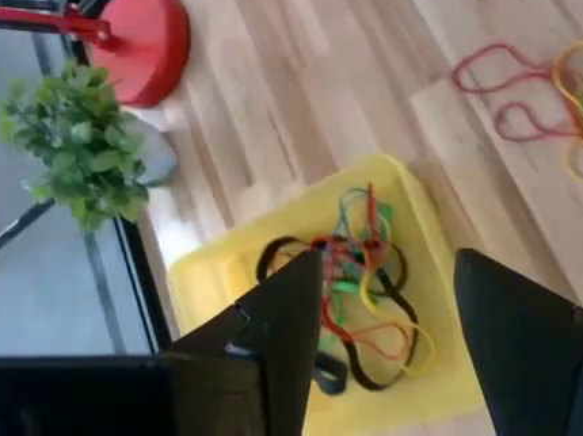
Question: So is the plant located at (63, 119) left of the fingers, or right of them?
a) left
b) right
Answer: a

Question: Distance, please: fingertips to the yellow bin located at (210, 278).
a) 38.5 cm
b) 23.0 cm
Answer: a

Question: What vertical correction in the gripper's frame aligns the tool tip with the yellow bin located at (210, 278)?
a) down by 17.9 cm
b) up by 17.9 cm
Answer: a

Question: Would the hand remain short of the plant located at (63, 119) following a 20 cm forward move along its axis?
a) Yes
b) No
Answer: a

